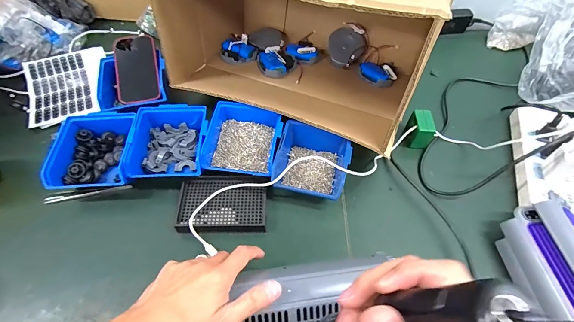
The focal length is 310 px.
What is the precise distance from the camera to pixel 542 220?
43.2 cm

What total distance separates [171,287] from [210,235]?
14.6 cm

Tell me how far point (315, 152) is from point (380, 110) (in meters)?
0.152

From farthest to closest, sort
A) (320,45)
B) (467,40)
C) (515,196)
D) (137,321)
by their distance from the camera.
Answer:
(467,40) > (320,45) > (515,196) > (137,321)

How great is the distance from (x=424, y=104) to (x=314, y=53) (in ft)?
0.835

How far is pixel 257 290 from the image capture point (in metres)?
0.329

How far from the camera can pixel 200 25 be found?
61.8cm

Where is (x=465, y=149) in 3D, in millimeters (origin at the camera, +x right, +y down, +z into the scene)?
(332, -22, 576)

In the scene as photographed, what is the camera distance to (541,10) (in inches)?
28.48

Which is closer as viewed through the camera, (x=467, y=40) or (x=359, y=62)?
(x=359, y=62)

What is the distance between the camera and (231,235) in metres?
0.469

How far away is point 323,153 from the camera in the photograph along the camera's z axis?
0.560 m

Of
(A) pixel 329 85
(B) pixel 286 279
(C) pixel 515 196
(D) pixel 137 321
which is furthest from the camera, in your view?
(A) pixel 329 85

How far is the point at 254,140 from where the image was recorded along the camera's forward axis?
0.556 m

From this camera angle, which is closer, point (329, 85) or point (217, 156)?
point (217, 156)

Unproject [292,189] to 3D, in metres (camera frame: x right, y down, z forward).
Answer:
(0.009, 0.044, 0.490)

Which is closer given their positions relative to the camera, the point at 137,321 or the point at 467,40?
the point at 137,321

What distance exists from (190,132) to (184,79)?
0.352 feet

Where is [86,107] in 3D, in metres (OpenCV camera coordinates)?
(-0.405, -0.107, 0.627)

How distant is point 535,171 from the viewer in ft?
1.695

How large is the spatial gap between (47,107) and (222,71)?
14.12 inches

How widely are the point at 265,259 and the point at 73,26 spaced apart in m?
0.717

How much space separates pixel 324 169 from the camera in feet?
1.748
